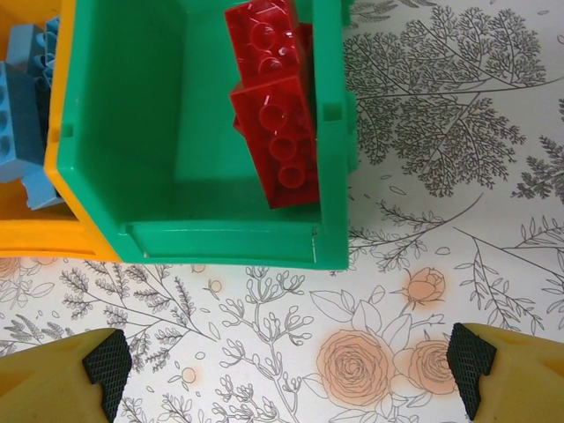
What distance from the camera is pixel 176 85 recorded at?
0.217m

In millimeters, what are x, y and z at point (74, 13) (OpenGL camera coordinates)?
(-95, 90, -154)

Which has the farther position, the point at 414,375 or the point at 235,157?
the point at 235,157

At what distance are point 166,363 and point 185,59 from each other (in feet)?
0.632

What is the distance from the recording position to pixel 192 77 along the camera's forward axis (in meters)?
0.221

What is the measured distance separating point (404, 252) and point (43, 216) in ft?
0.676

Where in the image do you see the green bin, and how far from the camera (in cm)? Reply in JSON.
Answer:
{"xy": [220, 238], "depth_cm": 16.2}

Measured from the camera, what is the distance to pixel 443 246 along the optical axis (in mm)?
177

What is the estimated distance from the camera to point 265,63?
16.6 cm

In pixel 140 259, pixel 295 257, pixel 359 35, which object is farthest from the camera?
pixel 359 35

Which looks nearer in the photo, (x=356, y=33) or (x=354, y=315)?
(x=354, y=315)

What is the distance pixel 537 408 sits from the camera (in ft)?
0.207

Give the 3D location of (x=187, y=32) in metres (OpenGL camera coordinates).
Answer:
(-0.065, 0.119, -0.226)

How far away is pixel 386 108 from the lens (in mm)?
193

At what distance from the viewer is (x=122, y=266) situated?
0.734 feet

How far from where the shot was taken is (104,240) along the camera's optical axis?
17.4 cm

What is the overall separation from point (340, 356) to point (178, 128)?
165 millimetres

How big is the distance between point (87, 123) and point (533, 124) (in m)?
0.213
